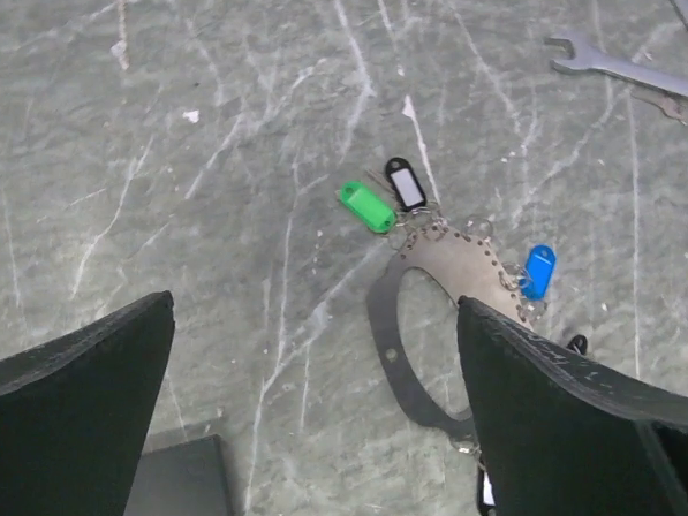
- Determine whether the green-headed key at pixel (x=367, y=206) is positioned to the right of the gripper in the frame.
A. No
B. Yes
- B
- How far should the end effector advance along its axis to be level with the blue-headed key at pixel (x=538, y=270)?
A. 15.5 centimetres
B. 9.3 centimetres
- A
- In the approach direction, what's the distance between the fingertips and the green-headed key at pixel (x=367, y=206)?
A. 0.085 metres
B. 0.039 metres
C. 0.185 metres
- C
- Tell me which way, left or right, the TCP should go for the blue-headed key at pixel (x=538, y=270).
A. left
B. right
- B
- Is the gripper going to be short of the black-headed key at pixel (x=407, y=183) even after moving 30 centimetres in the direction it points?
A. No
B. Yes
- A
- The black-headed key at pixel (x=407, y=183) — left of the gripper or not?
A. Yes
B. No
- B
